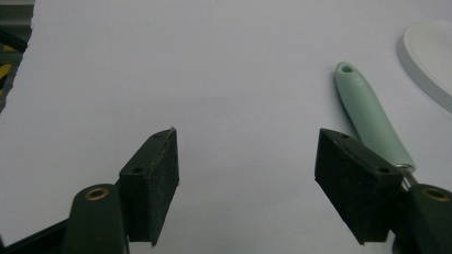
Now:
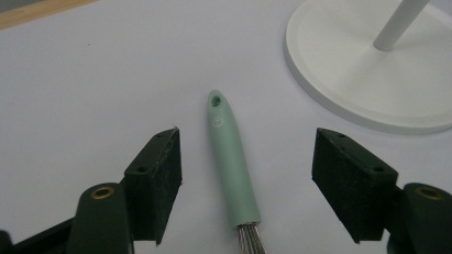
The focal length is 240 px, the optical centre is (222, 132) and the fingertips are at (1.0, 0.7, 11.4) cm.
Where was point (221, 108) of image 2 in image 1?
[354, 74]
